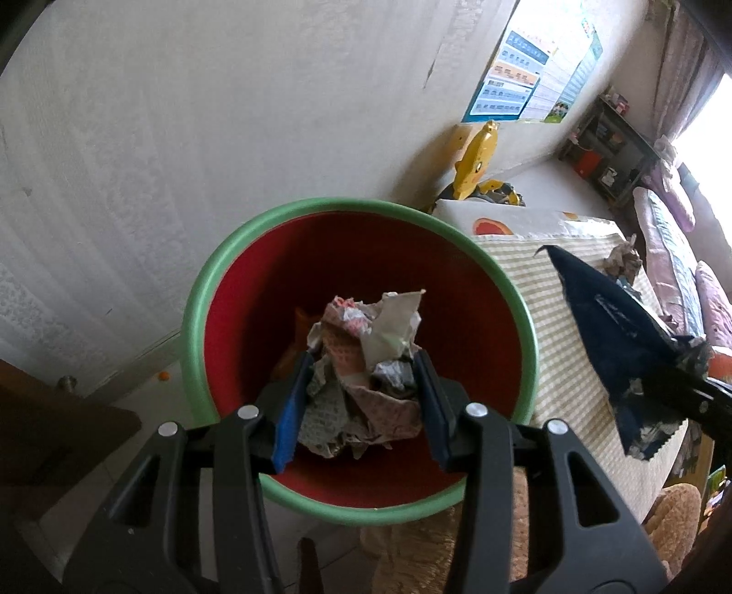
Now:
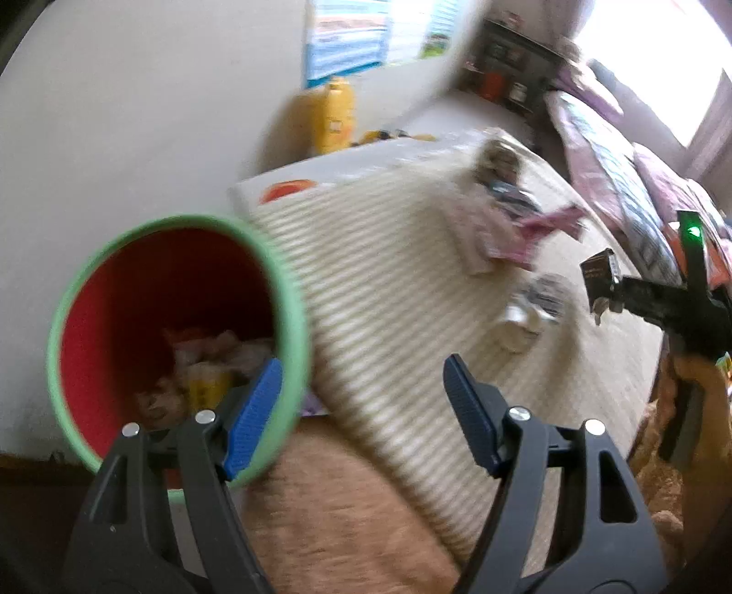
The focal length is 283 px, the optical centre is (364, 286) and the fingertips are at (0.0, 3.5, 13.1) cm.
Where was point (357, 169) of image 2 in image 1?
[536, 231]
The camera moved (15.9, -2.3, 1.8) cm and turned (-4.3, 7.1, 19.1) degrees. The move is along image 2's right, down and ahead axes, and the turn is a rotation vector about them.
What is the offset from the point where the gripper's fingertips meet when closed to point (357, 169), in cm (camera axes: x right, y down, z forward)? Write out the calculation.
Match in image 1: (536, 231)
Lens distortion: too large to triangulate
Depth ≈ 31.7 cm
Right of the camera ≈ -0.9 cm
Down from the camera ≈ -14.0 cm
Offset = (right, down, depth) - fingertips = (-0.9, -14.0, 31.7) - (0.0, 3.5, 13.1) = (-0.9, -17.5, 18.6) cm
Between the fingers? no
